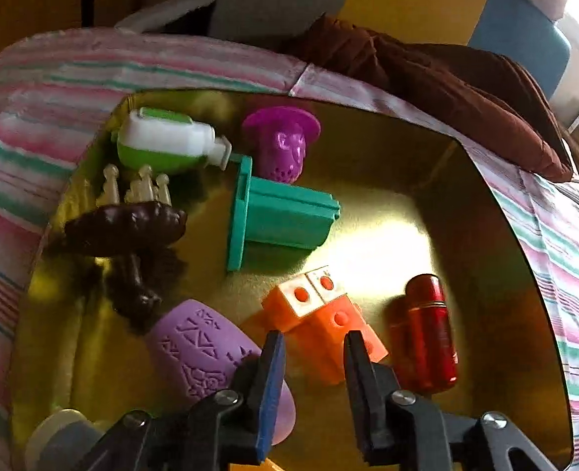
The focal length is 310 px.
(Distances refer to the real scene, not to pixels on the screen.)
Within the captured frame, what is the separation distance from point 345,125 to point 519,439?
8.97 inches

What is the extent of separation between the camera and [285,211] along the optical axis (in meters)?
0.161

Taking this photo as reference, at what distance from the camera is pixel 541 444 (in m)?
0.106

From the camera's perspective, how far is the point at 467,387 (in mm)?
158

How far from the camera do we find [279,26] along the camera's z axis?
2.477 feet

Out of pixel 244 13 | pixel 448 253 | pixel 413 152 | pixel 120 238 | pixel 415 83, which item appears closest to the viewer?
pixel 120 238

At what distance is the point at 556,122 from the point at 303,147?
51.8 cm

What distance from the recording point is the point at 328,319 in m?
0.143

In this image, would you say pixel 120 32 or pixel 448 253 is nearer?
pixel 448 253

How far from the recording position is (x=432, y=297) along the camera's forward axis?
0.535ft

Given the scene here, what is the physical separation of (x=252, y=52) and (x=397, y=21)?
1.936 feet

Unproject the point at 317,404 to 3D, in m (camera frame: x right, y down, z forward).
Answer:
(0.014, 0.088, 0.142)

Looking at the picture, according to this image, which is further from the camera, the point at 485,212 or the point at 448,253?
the point at 448,253

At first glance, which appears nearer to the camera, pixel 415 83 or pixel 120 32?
pixel 415 83

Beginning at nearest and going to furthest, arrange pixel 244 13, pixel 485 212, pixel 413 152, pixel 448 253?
pixel 485 212
pixel 448 253
pixel 413 152
pixel 244 13

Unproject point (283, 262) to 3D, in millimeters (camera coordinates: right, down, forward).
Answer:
(-4, 17, 187)

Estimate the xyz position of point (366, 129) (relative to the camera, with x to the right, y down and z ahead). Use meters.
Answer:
(0.061, -0.086, 0.231)

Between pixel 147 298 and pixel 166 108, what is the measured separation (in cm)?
14.4

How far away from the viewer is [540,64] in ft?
2.010

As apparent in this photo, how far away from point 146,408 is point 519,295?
0.236 m

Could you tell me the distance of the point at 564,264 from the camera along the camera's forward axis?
0.927 feet

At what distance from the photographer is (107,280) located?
0.512ft

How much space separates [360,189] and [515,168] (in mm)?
325
